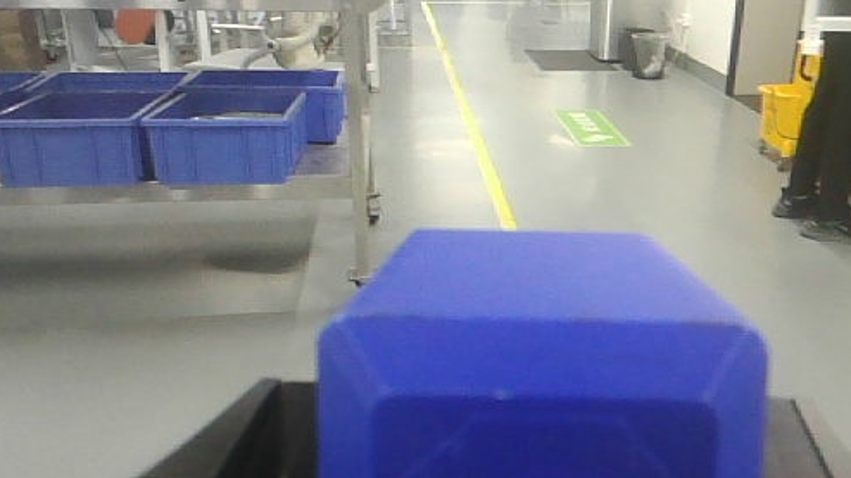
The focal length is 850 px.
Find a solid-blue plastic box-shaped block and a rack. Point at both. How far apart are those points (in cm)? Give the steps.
Solid-blue plastic box-shaped block: at (542, 399), depth ≈ 7.5 cm
Rack: at (325, 175), depth ≈ 218.4 cm
Offset across the image ≈ 52.7 cm
Depth offset = 218.4 − 7.5 = 210.9 cm
Straight-line distance = √(offset across the image² + depth offset²) = √(52.7² + 210.9²) = 217.4 cm
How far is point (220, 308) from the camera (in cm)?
239.4
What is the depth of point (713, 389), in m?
0.076
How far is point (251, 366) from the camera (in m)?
2.126
